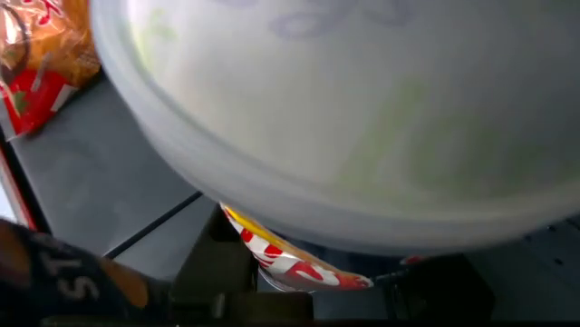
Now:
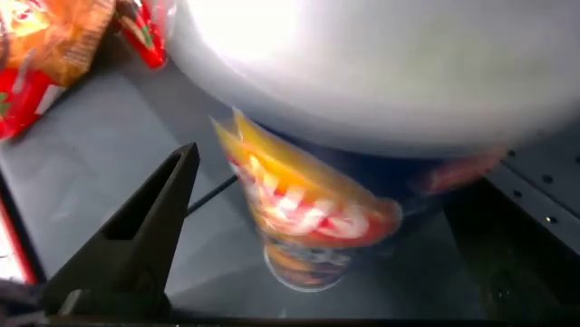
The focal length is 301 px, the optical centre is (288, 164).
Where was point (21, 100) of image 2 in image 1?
[38, 98]
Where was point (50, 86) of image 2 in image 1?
[64, 86]
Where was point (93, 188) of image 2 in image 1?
[104, 181]
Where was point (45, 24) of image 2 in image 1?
[62, 30]
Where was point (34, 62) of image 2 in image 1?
[51, 63]
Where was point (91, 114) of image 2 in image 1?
[102, 113]
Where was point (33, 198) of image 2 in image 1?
[48, 190]
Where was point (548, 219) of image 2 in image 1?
hidden
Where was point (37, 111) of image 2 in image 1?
[52, 108]
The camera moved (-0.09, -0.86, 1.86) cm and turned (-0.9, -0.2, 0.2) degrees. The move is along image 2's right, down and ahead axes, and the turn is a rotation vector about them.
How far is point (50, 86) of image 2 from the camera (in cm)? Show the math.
Match in image 1: (64, 86)
Lens distortion: small
Without the rotation = (64, 86) rotated by (0.9, 0.2, -0.2) degrees = (64, 82)
Disparity in x = 64 − 50 = 14 px
Pixels from centre = 64 − 288 = -224 px
Depth = (focal length × move right − pixels from centre × move ahead) ÷ disparity = (301 × (-0.09) − (-224) × 1.86) ÷ 14 = (-27.09 − (-416.64)) ÷ 14 = 389.55 ÷ 14 = 27.8 cm
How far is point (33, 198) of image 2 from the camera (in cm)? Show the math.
Match in image 1: (48, 190)
Lens distortion: small
Without the rotation = (48, 190) rotated by (0.9, 0.2, -0.2) degrees = (50, 186)
Disparity in x = 50 − 33 = 17 px
Pixels from centre = 50 − 288 = -238 px
Depth = (focal length × move right − pixels from centre × move ahead) ÷ disparity = (301 × (-0.09) − (-238) × 1.86) ÷ 17 = (-27.09 − (-442.68)) ÷ 17 = 415.59 ÷ 17 = 24.4 cm
